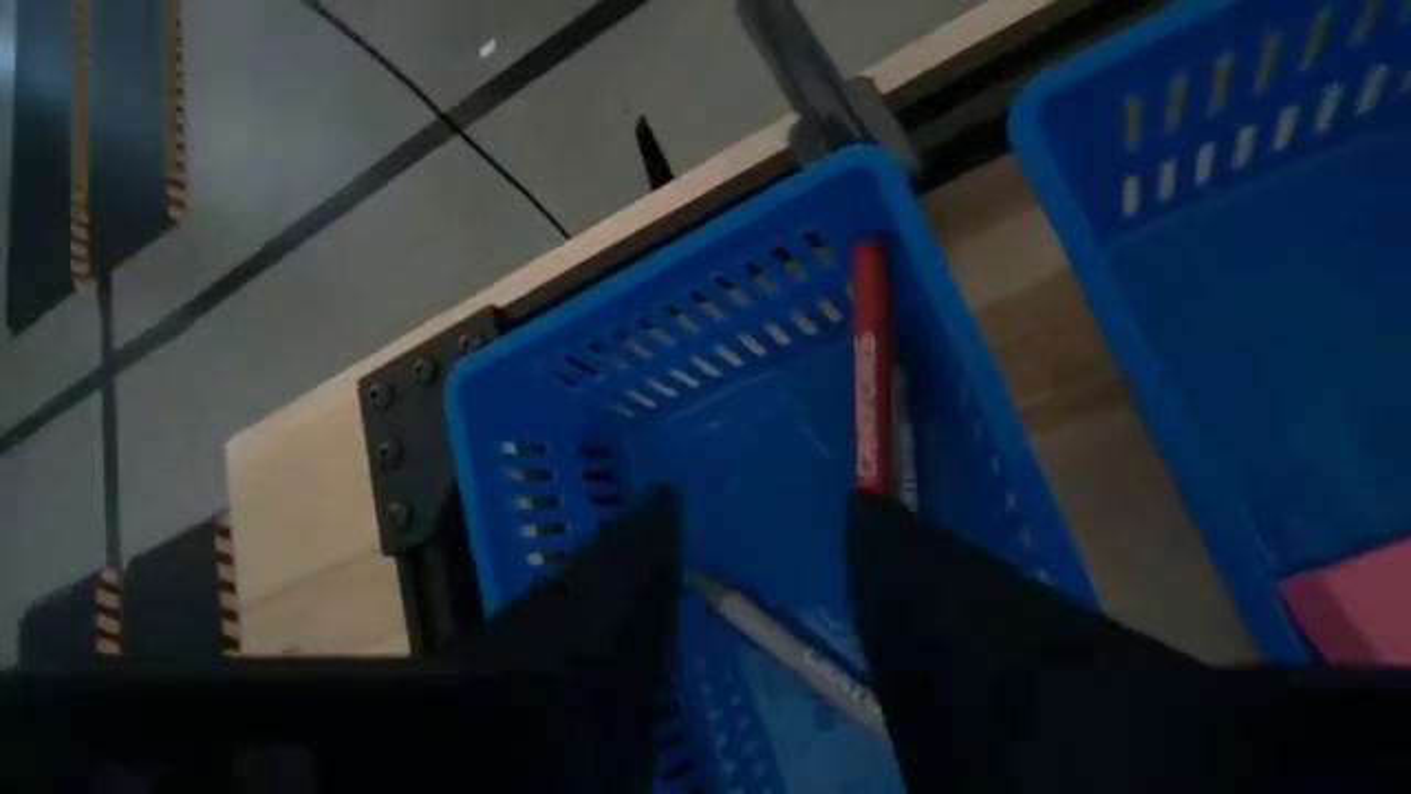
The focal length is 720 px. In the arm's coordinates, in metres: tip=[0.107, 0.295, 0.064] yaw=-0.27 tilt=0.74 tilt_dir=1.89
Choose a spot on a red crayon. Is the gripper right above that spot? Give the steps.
Red crayon: at (865, 398)
Spot straight below the gripper: (888, 548)
Error right in the image ~ 0.007 m (measured parallel to the ground, though from here the point appears left of the landing spot)
Error up in the image ~ 0.027 m
Image right, in the arm's axes = (cos(yaw), sin(yaw)) = (cos(-0.27), sin(-0.27)) = (0.964, -0.267)
Image up, in the arm's axes = (-sin(yaw), cos(yaw)) = (0.267, 0.964)
Move = error right * image right + error up * image up = 0.007 * (0.964, -0.267) + 0.027 * (0.267, 0.964) = (0.014, 0.024) m
Target = tip + move = (0.107, 0.295) + (0.014, 0.024) = (0.121, 0.319) m
Length of the move = sqrt(0.014**2 + 0.024**2) = 0.028 m
Lined up (within 0.02 m)? 0.028 >= 0.02, so no
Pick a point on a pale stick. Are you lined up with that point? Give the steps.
Pale stick: at (761, 636)
Spot straight below the gripper: (888, 548)
Error right in the image ~ -0.031 m
Error up in the image ~ -0.021 m
Image right, in the arm's axes = (cos(yaw), sin(yaw)) = (cos(-0.27), sin(-0.27)) = (0.964, -0.267)
Image up, in the arm's axes = (-sin(yaw), cos(yaw)) = (0.267, 0.964)
Move = error right * image right + error up * image up = -0.031 * (0.964, -0.267) + (-0.021) * (0.267, 0.964) = (-0.035, -0.012) m
Target = tip + move = (0.107, 0.295) + (-0.035, -0.012) = (0.072, 0.283) m
Length of the move = sqrt((-0.035)**2 + (-0.012)**2) = 0.037 m
Lined up (within 0.02 m)? 0.037 >= 0.02, so no
